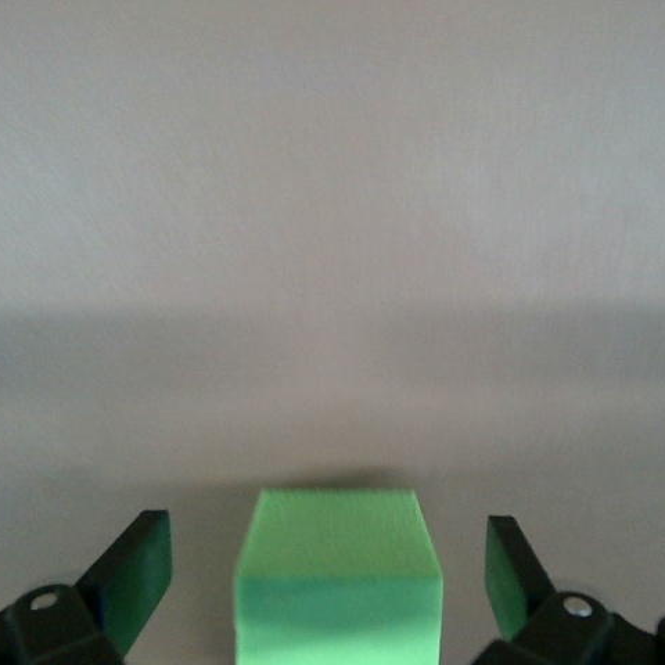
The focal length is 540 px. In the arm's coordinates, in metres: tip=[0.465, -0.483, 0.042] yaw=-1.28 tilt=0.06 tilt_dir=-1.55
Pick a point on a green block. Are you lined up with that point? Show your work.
Green block: pixel (338, 570)
Spot straight below the gripper: (329, 541)
Gap right in the image ≈ 0.003 m
Gap up in the image ≈ -0.001 m
Image right, in the arm's axes = (cos(yaw), sin(yaw)) = (cos(-1.28), sin(-1.28)) = (0.287, -0.958)
Image up, in the arm's axes = (-sin(yaw), cos(yaw)) = (0.958, 0.287)
Move = gap right × image right + gap up × image up = 0.003 × (0.287, -0.958) + (-0.001) × (0.958, 0.287) = (0.000, -0.003) m
Goal = tip + move = (0.465, -0.483) + (0.000, -0.003) = (0.465, -0.486) m
Distance to move = √(0.000² + (-0.003)²) = 0.003 m
Lined up (within 0.02 m)? 0.003 < 0.02, so yes
